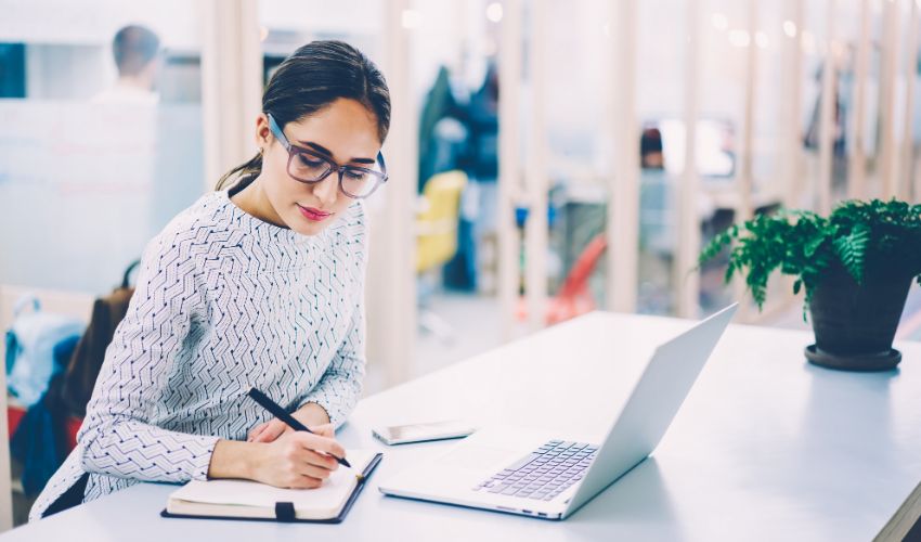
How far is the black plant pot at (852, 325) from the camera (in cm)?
200.4
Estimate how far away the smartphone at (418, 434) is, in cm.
157.5
